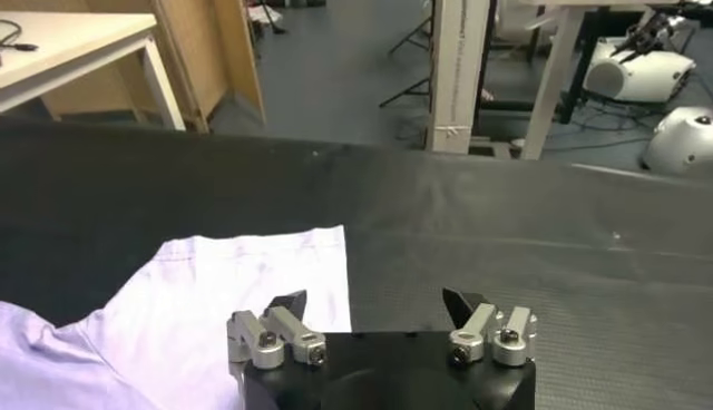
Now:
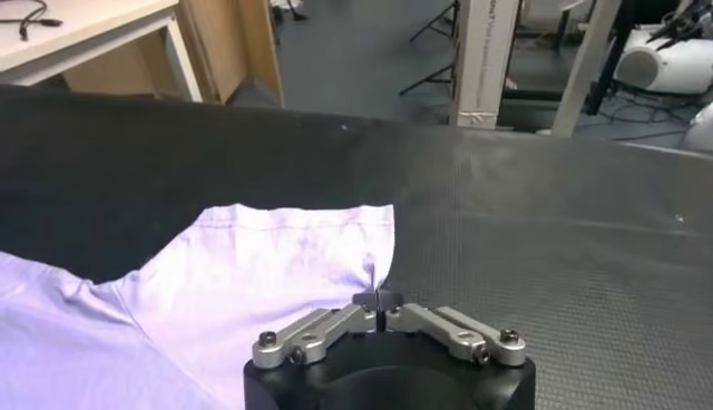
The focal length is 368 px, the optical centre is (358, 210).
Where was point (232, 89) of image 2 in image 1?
[213, 104]
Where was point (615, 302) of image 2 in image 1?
[560, 317]
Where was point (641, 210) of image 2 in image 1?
[587, 228]
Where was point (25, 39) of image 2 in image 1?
[1, 64]
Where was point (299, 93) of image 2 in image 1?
[280, 107]
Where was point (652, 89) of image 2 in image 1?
[619, 98]
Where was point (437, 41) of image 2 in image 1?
[415, 54]
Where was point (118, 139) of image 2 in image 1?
[95, 170]
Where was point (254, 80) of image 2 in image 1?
[235, 94]
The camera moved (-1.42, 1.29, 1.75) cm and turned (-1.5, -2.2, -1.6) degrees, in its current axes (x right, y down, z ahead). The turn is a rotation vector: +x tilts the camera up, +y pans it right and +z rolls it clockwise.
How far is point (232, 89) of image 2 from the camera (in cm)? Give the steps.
In image 1: (213, 104)
Lens distortion: small
Without the rotation = (213, 104) rotated by (1.5, 2.2, 1.6) degrees = (231, 91)
Parallax in y = 91 − 89 = 2 px, too small to triangulate
Estimated depth ≈ 211.4 cm
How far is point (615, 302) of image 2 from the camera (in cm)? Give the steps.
In image 1: (560, 317)
Lens distortion: small
Without the rotation = (560, 317) rotated by (1.5, 2.2, 1.6) degrees = (574, 315)
Parallax in x = 574 − 615 = -41 px
Pixels from centre = 574 − 358 = 216 px
Depth = (focal length × move right − pixels from centre × move ahead) / parallax = (368 × (-1.42) − 216 × 1.75) / (-41) = (-522.56 − 378) / (-41) = -900.56 / (-41) = 22.0 cm
